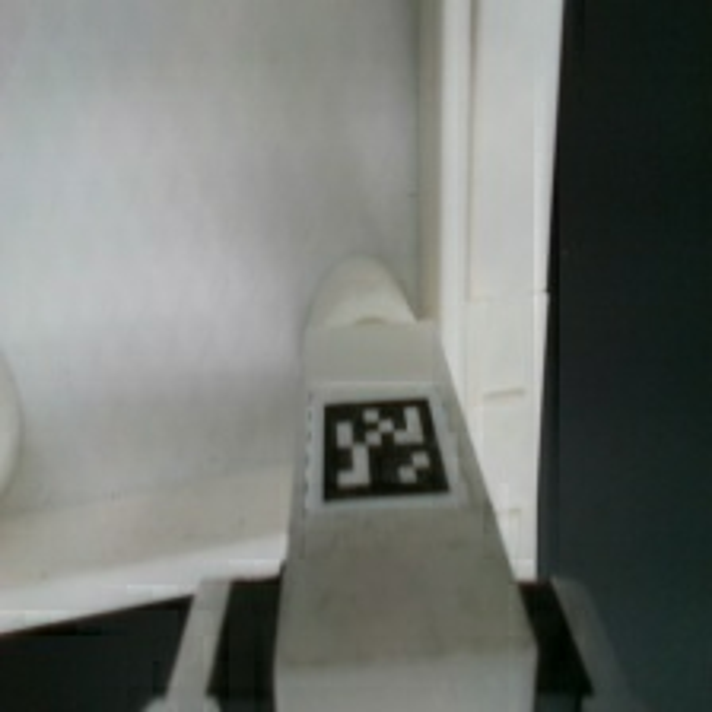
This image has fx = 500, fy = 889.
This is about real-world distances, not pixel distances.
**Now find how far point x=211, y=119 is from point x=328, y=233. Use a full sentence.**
From point x=328, y=233 to point x=211, y=119 it is 37 millimeters.

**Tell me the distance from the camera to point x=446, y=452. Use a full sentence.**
Point x=446, y=452 sits 79 millimeters from the camera.

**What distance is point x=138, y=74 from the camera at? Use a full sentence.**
The distance from the camera to point x=138, y=74 is 133 millimeters.

